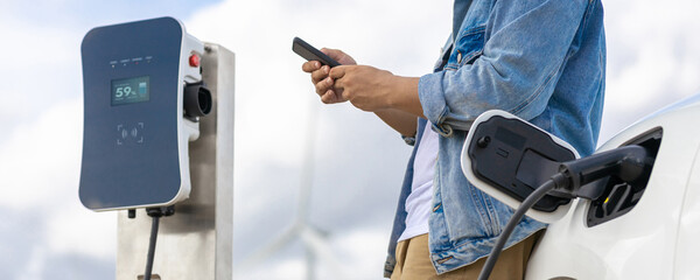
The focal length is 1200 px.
Input: how far away is the black smartphone at pixel (312, 53) from the camera in this shot
(a) 8.3 feet
(b) 1.8 feet
(c) 3.8 feet
Output: a
Input: Distance, pixel (658, 168) to the charging gun handle at pixel (606, 166)?
(a) 0.3 feet
(b) 0.2 feet
Output: a
Input: the camera and pixel (504, 141) less than 10 feet apart?
(a) Yes
(b) No
Output: a
Input: Pixel (446, 116) is further than the charging gun handle at pixel (606, 166) by how much?
(a) 1.2 feet
(b) 0.4 feet
(c) 0.7 feet
Output: a
Input: Is pixel (658, 168) nearer the camera than pixel (498, 49), or is it the reverse?
(a) pixel (658, 168)
(b) pixel (498, 49)
Output: a
Input: Pixel (504, 141) from the black smartphone at pixel (312, 53), distance?
(a) 4.6 feet
(b) 2.2 feet
(c) 9.6 feet
Output: b
